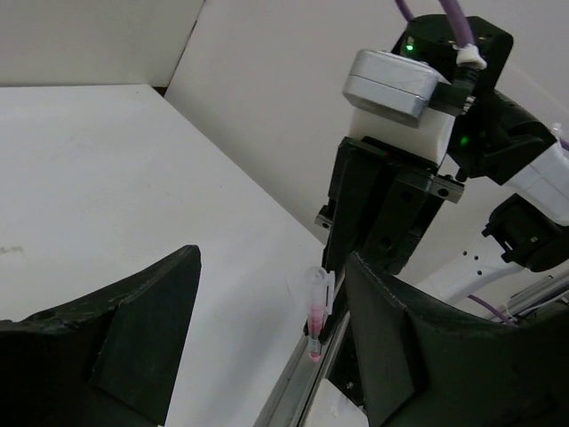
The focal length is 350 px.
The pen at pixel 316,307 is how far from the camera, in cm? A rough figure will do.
22
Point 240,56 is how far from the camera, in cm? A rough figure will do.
86
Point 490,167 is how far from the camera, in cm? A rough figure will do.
28
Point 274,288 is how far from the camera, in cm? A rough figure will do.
67
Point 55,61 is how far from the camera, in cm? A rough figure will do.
67
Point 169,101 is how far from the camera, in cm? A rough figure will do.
99
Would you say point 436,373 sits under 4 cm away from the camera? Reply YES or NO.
NO
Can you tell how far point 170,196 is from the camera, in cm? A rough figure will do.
68
